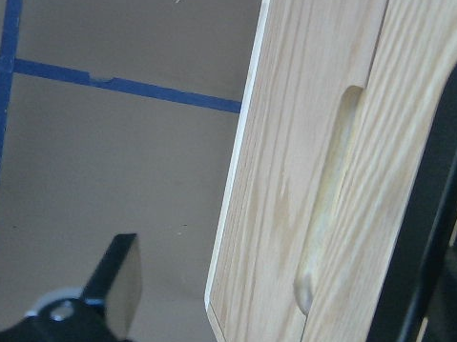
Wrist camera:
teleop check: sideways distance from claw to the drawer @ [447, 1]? right 0.066 metres
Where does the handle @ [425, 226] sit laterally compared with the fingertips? right 0.040 metres
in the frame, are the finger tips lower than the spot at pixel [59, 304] no
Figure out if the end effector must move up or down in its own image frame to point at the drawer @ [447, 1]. up
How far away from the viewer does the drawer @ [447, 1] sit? 0.168 metres
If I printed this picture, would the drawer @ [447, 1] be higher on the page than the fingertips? yes
